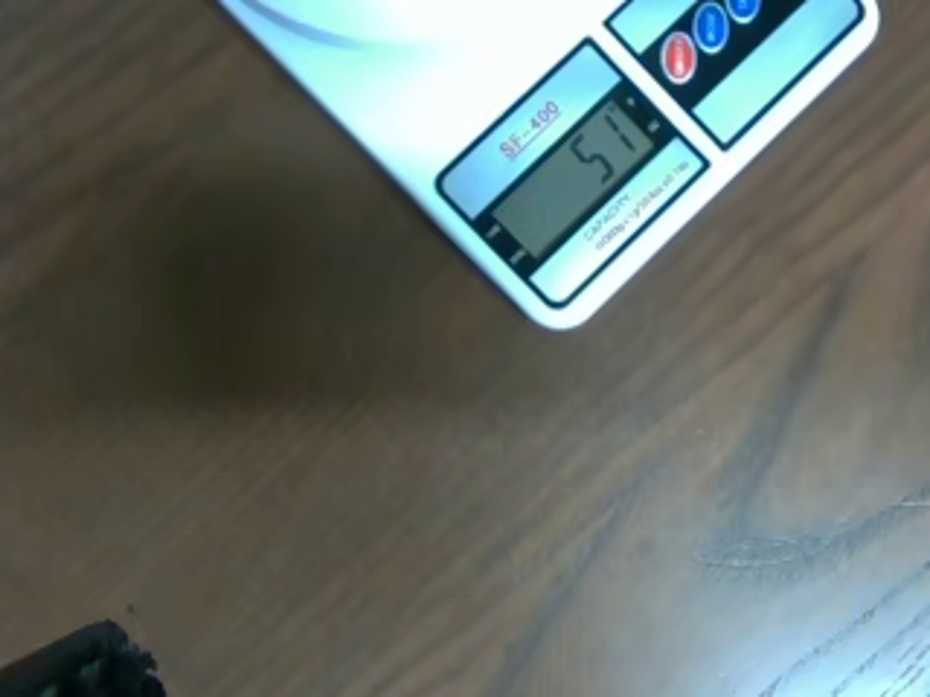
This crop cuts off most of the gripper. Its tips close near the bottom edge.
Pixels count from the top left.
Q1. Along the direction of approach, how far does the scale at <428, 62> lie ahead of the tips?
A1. 9.0 inches

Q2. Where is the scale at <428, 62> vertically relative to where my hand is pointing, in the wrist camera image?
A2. 1.1 inches up

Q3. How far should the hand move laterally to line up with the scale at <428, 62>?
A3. 2.1 inches to the left

